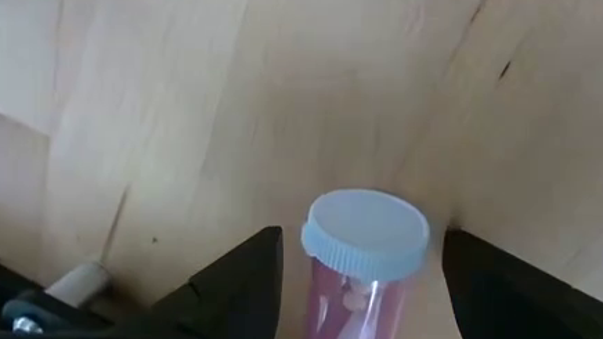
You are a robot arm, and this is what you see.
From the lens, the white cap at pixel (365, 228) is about 10.1 cm away.
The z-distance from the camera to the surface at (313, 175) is 11.5 cm.
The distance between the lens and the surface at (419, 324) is 11.9 cm.
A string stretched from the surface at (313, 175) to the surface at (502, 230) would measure 4.8 cm.
